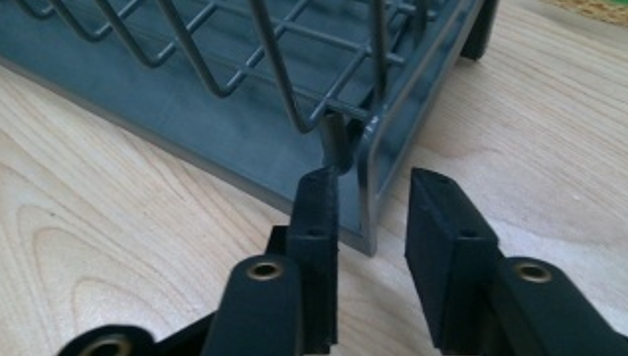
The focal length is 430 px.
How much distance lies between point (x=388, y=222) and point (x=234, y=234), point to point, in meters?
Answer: 0.052
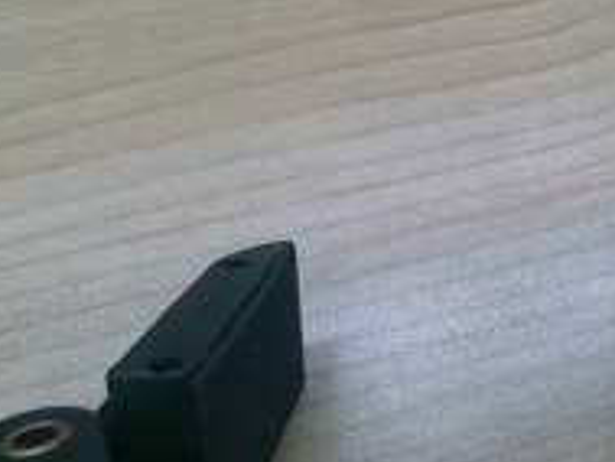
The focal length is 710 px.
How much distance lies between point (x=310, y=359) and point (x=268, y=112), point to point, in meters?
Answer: 0.051
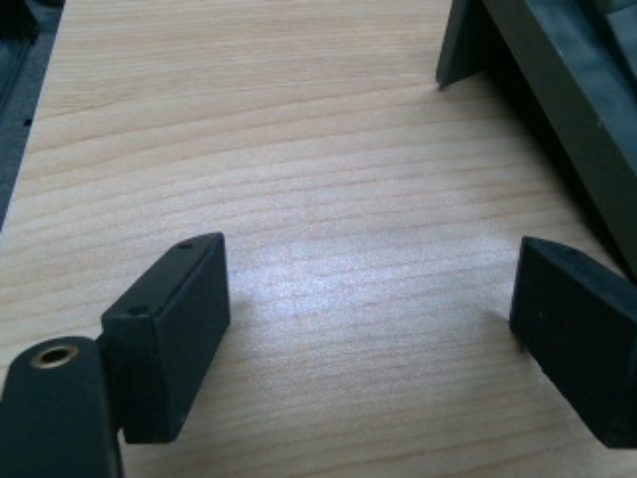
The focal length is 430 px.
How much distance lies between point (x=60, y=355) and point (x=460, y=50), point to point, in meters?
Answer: 0.133
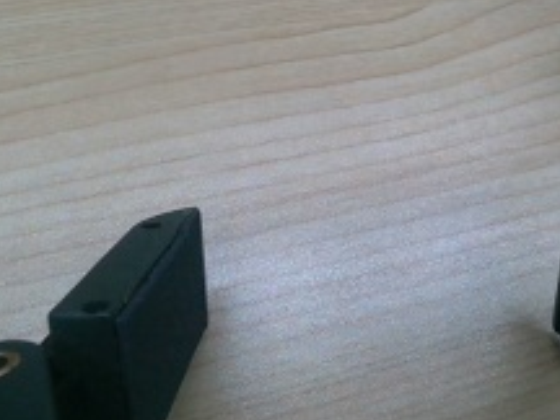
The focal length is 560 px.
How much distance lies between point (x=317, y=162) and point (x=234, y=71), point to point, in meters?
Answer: 0.034
